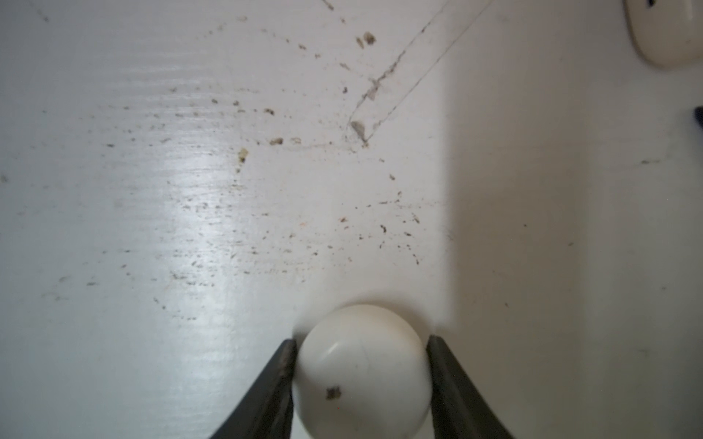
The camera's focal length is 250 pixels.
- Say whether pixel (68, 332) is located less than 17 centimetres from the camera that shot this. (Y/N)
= Y.
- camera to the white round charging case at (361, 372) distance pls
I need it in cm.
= 8.3
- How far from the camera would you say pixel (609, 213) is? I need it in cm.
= 10.8
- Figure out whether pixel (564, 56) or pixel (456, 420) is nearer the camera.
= pixel (456, 420)
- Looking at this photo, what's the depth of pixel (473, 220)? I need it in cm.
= 10.2
